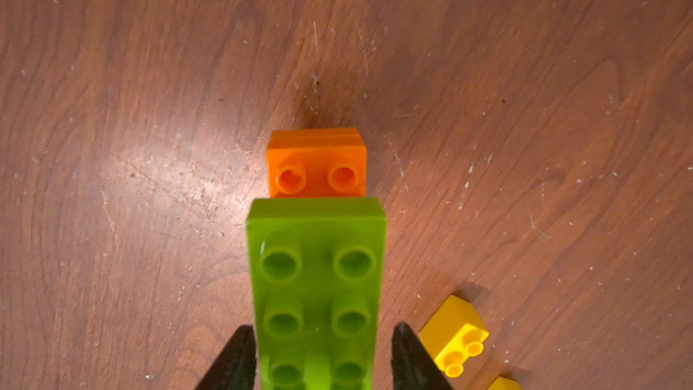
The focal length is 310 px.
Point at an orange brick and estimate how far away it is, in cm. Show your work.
Pixel: (315, 163)
Opposite edges: (266, 164), (365, 162)
Apparent size = sqrt((365 - 266)^2 + (164 - 162)^2) = 99 px
Physical size ≈ 3.3 cm
Distance from the camera = focal length * physical size / apparent size = 310 * 3.3 / 99 = 10.3 cm
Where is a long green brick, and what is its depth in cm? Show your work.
Pixel: (314, 279)
Opposite edges: (255, 314), (378, 311)
Apparent size = sqrt((378 - 255)^2 + (314 - 311)^2) = 123 px
Physical size ≈ 3.2 cm
Distance from the camera = focal length * physical size / apparent size = 310 * 3.2 / 123 = 8.1 cm
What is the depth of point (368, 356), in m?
0.083
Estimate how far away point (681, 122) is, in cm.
14.3
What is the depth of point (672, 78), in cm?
13.6
